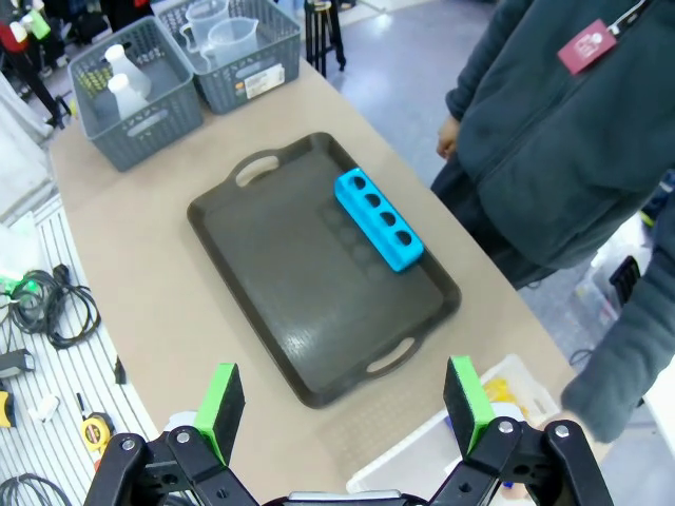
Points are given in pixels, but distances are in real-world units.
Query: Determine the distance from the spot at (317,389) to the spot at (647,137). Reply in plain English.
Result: A string stretched from the spot at (317,389) to the spot at (647,137) would measure 22.1in.
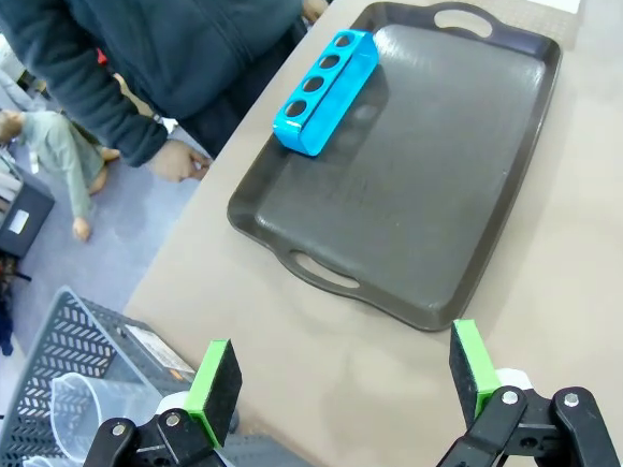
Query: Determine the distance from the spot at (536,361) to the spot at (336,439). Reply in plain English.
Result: A string stretched from the spot at (536,361) to the spot at (336,439) would measure 7.9in.
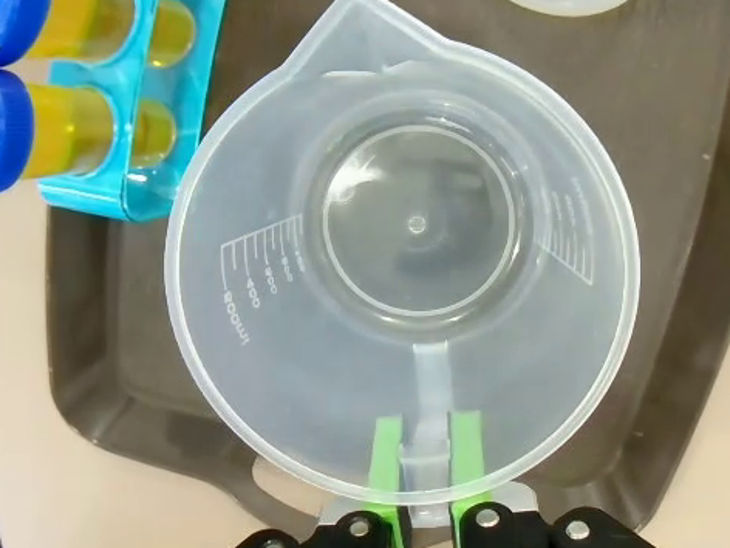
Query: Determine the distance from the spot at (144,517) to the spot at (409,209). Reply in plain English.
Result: A string stretched from the spot at (144,517) to the spot at (409,209) would measure 9.0in.
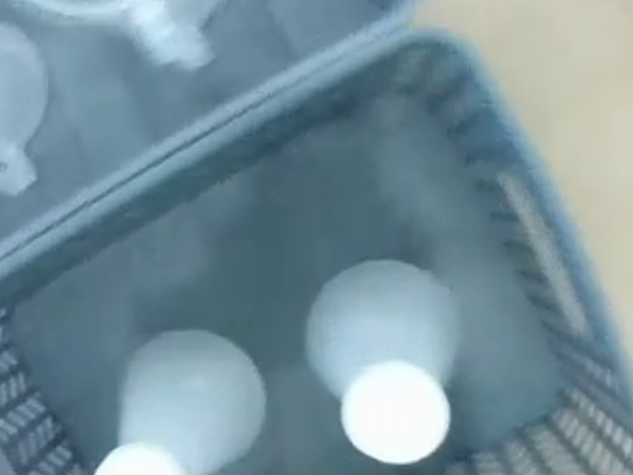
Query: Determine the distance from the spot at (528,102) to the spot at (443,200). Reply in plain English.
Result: A string stretched from the spot at (528,102) to the spot at (443,200) would measure 2.9in.
